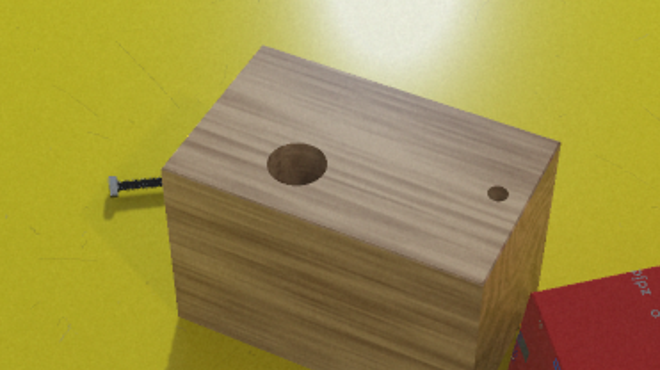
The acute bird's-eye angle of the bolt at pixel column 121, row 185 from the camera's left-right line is 8 deg.
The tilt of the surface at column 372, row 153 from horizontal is 0 deg.
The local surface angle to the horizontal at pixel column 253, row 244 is 90 deg.
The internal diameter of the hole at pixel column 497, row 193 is 0.2 inches.
